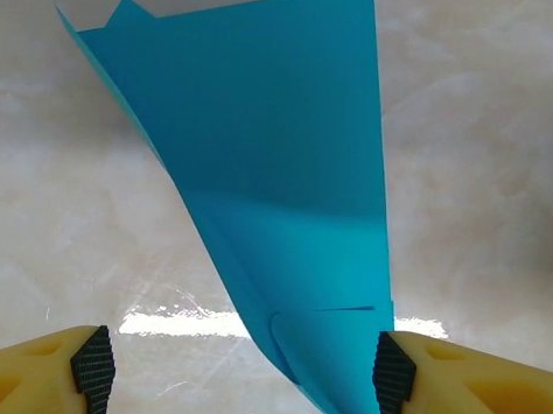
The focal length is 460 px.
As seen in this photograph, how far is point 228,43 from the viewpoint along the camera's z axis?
4.57 inches

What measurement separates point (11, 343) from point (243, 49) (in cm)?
13.5

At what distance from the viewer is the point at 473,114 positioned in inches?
6.29

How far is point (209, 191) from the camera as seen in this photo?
132mm

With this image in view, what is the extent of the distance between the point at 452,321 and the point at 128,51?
149 millimetres

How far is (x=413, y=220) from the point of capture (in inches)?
6.59

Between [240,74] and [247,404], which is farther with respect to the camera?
[247,404]

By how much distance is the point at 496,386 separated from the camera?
0.075 meters

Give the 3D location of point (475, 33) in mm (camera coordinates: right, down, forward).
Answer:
(65, -57, 153)

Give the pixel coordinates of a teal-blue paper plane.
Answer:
(272, 158)

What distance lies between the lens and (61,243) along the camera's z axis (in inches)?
6.12

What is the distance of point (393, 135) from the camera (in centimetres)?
15.9

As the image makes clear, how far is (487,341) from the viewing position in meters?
0.183

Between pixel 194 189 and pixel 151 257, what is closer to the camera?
pixel 194 189

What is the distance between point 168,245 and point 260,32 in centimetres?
8.1

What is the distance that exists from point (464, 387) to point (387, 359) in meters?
0.021

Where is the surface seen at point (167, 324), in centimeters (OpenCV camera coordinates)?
(-4.0, 4.3, 16.7)
